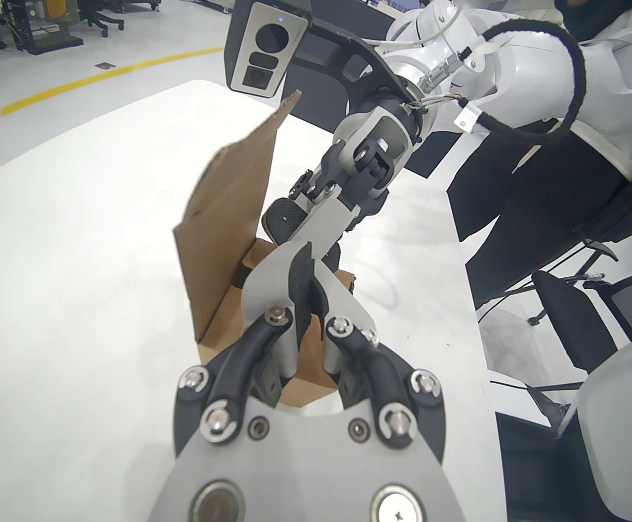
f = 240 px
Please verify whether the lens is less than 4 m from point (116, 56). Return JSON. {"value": true}
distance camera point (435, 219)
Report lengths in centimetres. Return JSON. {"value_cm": 42.6}
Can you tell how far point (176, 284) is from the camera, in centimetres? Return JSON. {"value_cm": 21.8}
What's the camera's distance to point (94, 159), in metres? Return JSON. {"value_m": 0.268}
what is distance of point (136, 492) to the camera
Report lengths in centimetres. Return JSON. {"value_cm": 13.1}
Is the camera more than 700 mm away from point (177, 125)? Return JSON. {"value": false}
